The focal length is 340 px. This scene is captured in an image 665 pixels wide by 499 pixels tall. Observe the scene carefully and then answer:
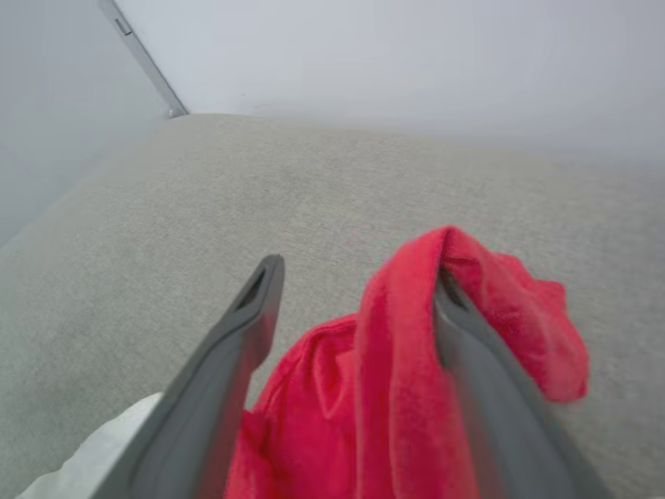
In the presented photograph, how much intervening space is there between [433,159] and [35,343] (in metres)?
0.411

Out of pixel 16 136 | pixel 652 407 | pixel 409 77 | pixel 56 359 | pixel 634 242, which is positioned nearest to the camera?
pixel 652 407

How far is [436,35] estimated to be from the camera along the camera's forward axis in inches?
16.13

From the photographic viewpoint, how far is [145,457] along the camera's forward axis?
0.179ft

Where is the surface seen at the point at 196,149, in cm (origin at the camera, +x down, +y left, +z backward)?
(-13.6, 18.4, -46.1)

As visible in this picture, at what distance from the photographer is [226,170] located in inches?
15.63

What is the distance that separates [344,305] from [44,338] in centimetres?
28.8

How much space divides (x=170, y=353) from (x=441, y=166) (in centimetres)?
27.7

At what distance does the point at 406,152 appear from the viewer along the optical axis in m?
0.342

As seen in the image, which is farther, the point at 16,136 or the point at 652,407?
the point at 16,136

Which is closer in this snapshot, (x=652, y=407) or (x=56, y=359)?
(x=652, y=407)

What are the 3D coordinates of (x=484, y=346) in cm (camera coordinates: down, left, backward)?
(2.1, -3.3, -7.1)

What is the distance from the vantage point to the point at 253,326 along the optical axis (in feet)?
0.272

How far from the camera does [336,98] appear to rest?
580 mm

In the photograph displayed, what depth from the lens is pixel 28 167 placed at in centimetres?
68.6

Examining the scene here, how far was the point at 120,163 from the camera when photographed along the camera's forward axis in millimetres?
509

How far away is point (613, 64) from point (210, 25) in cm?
63.6
